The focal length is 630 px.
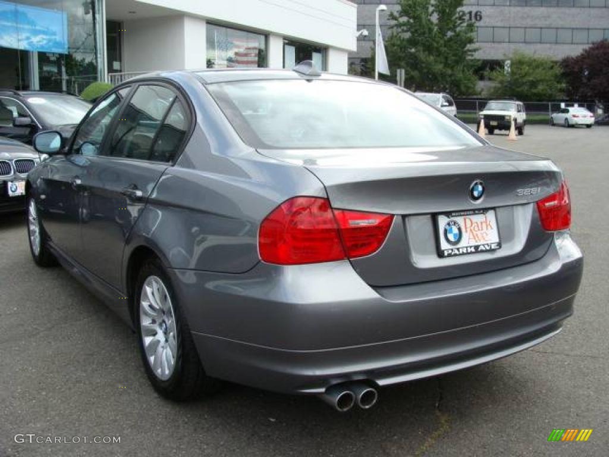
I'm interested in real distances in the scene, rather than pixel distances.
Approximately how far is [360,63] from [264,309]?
66.8 m

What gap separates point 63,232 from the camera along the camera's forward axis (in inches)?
178

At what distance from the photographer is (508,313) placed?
276cm

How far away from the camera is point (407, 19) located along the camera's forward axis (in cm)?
5416

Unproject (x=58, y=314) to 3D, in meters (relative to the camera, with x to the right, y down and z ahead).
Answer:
(-1.73, 0.60, 4.44)

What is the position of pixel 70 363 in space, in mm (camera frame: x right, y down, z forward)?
(-1332, 770, 3600)

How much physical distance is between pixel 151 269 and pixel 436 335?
1.42m

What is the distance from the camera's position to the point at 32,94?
10.2 m

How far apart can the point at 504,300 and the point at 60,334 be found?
2792 millimetres

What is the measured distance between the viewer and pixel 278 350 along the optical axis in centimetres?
244

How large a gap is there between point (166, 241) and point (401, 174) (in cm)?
112

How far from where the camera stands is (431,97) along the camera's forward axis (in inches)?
1192

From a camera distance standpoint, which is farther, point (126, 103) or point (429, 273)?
point (126, 103)

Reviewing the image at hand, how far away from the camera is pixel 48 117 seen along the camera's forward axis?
977 centimetres

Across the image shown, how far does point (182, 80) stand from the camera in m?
3.39

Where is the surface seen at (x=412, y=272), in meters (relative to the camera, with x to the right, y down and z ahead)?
(0.43, 0.18, 2.55)

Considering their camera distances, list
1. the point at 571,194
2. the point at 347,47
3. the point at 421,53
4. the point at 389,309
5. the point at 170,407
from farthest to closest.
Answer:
the point at 421,53 > the point at 347,47 > the point at 571,194 > the point at 170,407 > the point at 389,309

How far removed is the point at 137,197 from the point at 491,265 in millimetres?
1777

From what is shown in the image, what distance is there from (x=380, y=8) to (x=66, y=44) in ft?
53.3

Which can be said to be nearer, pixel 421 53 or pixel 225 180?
pixel 225 180

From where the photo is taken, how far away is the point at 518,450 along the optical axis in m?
2.71

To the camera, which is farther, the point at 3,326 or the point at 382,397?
the point at 3,326

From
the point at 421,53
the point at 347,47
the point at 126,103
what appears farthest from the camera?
the point at 421,53
